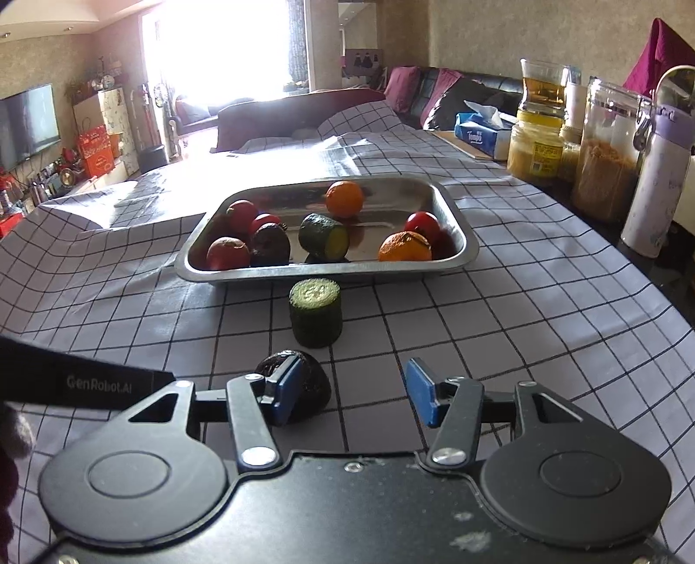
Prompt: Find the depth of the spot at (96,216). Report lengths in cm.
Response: approximately 39.2 cm

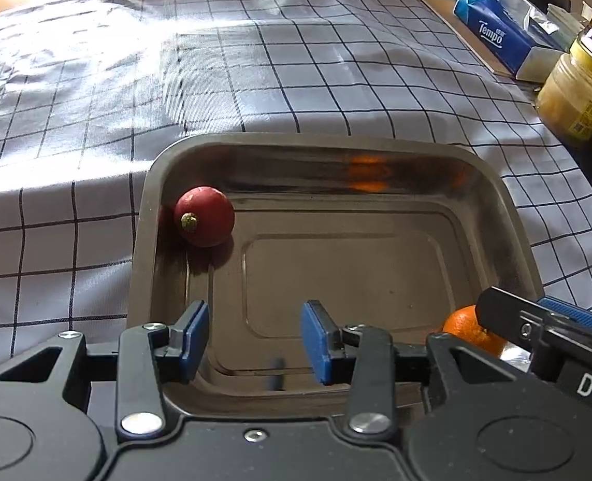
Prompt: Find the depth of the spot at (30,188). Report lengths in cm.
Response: approximately 21.4 cm

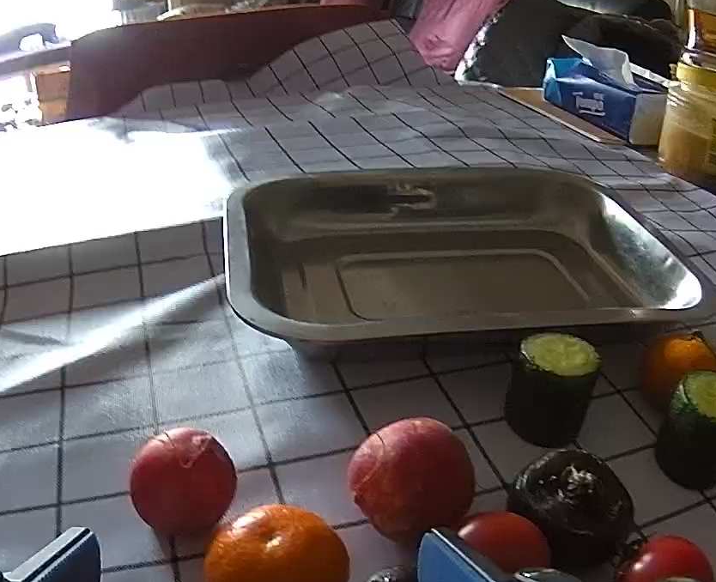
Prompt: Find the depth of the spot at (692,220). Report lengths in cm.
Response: approximately 46.1 cm

